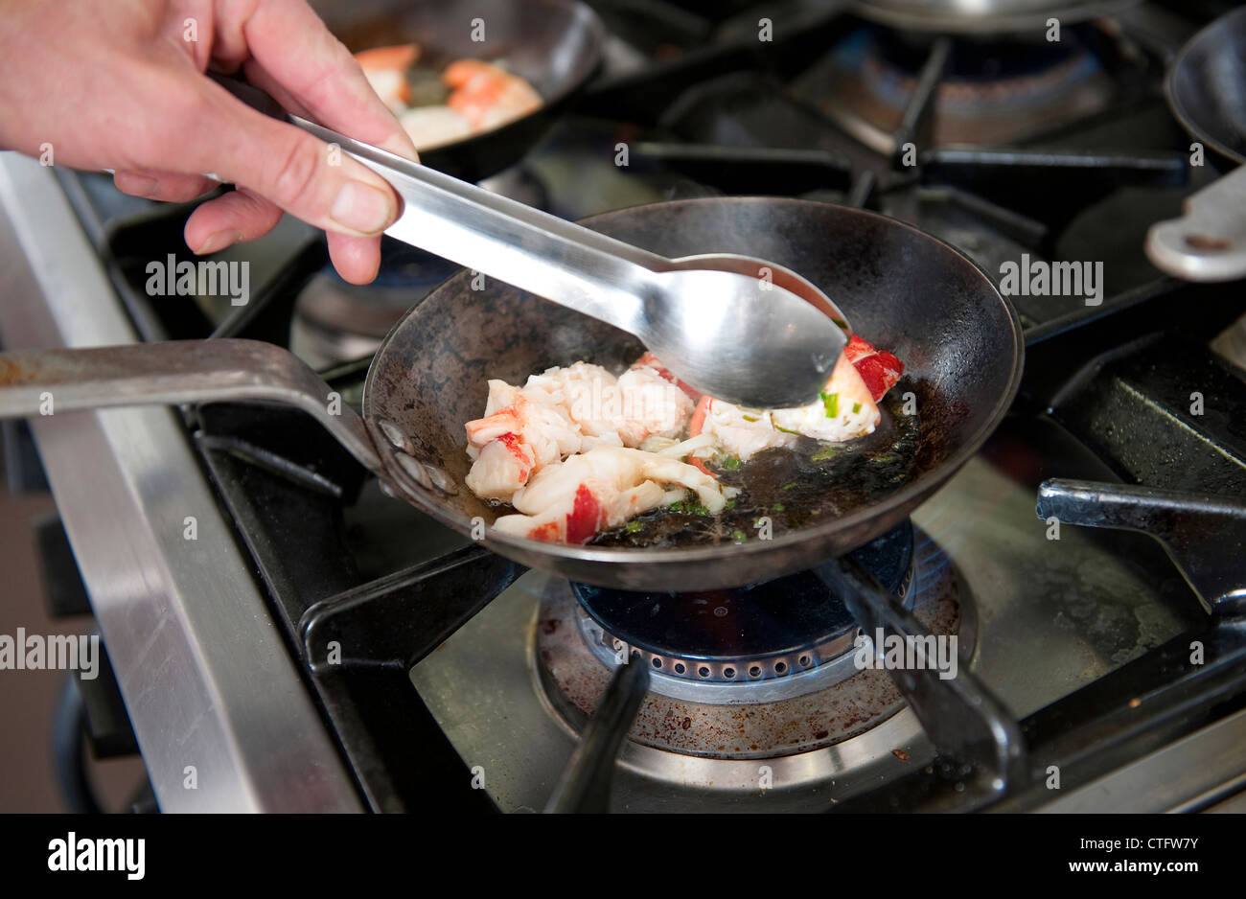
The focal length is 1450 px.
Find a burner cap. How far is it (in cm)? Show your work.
Position in the image: (744, 620)
Opposite edges: (605, 643), (906, 590)
Span in pixels = sqrt((906 - 605)^2 + (643 - 590)^2) = 306 px
True span ≈ 9.9 cm
Distance = focal length * true span / span in pixels = 1450 * 9.9 / 306 = 46.9 cm
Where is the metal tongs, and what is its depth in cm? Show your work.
Position in the image: (617, 280)
Opposite edges: (213, 76), (831, 365)
Span in pixels = sqrt((831 - 213)^2 + (365 - 76)^2) = 682 px
True span ≈ 22.6 cm
Distance = focal length * true span / span in pixels = 1450 * 22.6 / 682 = 48.0 cm
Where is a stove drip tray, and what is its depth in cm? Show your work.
Position in the image: (739, 656)
Opposite edges: (541, 679), (971, 631)
Span in pixels = sqrt((971 - 541)^2 + (679 - 631)^2) = 433 px
True span ≈ 13.9 cm
Distance = focal length * true span / span in pixels = 1450 * 13.9 / 433 = 46.5 cm
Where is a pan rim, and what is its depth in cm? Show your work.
Position in the image: (781, 540)
Opposite edges: (403, 495), (1021, 375)
Span in pixels = sqrt((1021 - 403)^2 + (495 - 375)^2) = 630 px
True span ≈ 17.9 cm
Distance = focal length * true span / span in pixels = 1450 * 17.9 / 630 = 41.2 cm
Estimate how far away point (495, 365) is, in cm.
54.0
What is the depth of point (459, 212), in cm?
47.5
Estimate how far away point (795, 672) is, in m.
0.463
